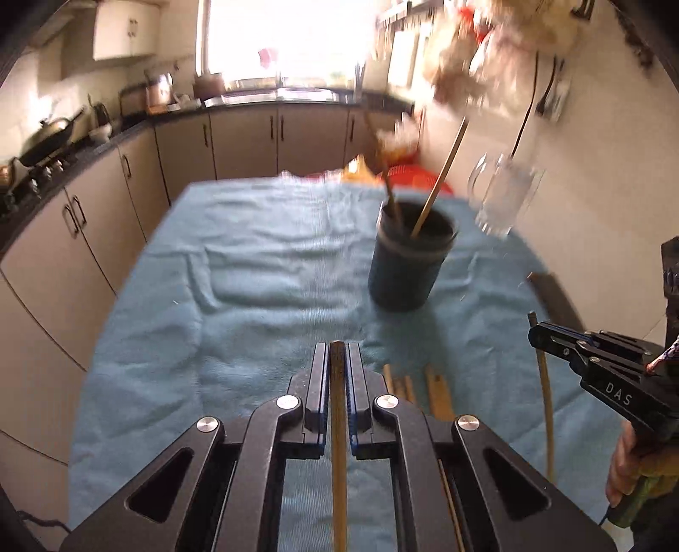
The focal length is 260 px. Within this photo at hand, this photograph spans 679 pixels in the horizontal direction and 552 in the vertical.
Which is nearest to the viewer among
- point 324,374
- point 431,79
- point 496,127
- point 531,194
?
point 324,374

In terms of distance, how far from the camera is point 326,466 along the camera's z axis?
17.1 cm

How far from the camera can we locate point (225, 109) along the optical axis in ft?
3.414

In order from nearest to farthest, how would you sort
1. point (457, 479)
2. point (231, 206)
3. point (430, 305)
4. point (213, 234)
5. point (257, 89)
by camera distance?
point (457, 479), point (430, 305), point (213, 234), point (231, 206), point (257, 89)

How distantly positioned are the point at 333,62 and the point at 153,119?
4.080ft

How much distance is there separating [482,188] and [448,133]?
57.3cm

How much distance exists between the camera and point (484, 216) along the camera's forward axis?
0.460 metres

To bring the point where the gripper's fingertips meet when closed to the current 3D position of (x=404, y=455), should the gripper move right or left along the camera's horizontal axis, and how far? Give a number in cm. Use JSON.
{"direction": "right", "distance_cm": 1.8}

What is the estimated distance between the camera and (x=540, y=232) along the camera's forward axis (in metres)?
0.512

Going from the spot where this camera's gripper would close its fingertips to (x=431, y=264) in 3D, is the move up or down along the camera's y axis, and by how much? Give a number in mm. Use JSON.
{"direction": "up", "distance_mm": 53}

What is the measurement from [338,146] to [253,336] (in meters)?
1.317

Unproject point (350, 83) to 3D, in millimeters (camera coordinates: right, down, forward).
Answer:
(88, -1409, 1444)

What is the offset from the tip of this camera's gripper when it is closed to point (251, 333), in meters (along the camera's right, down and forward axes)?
(-0.087, 0.016, 0.120)

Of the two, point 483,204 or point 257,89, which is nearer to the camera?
point 483,204

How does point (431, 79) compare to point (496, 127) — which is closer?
point (496, 127)

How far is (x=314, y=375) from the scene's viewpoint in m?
0.096

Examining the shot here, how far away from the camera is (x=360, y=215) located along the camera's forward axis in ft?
1.406

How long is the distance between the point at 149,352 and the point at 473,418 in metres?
0.281

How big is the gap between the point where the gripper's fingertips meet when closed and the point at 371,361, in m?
0.127

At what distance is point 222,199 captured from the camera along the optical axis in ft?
1.408

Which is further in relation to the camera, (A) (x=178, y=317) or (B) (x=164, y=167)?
(B) (x=164, y=167)

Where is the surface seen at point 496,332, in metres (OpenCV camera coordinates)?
(0.202, 0.063, 0.285)

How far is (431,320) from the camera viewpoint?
28.9 centimetres

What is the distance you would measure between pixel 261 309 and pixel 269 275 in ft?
0.173

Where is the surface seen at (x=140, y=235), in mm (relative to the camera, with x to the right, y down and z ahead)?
(-1043, -250, 1072)

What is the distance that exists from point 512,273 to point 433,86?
2.776 ft

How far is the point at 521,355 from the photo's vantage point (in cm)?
26.1
